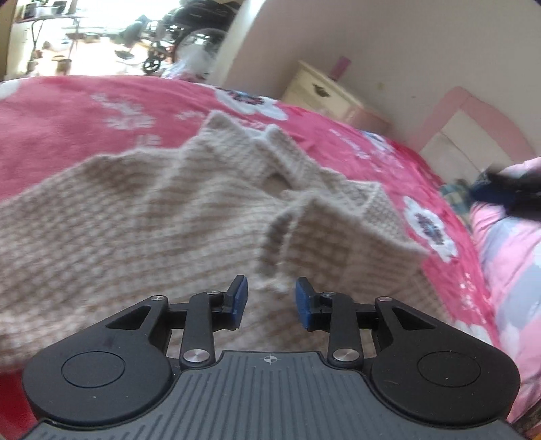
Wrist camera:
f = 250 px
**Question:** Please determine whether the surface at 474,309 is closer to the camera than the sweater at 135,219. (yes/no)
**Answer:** no

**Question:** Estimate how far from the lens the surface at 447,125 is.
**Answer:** 1.071 metres

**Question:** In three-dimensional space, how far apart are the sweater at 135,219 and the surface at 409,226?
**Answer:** 0.563 metres

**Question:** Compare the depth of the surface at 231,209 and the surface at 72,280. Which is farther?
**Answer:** the surface at 231,209

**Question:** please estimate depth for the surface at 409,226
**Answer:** 0.544 metres

